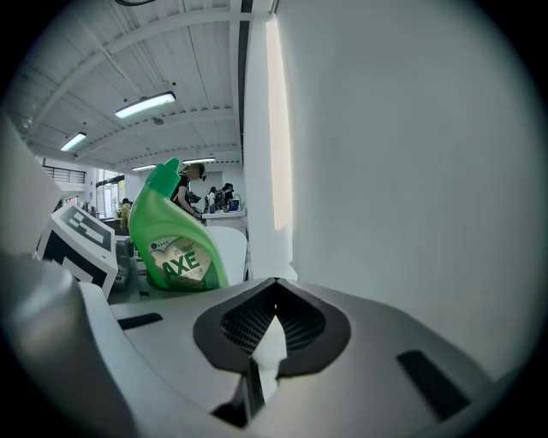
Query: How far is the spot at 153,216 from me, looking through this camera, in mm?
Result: 94 mm
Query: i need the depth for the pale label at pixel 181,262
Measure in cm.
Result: 10.8 cm
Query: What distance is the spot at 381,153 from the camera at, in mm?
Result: 134 mm
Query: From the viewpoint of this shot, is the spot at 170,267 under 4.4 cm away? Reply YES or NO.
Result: NO
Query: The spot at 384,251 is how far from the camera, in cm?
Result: 14.3 cm
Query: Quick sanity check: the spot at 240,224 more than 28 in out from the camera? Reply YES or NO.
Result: YES
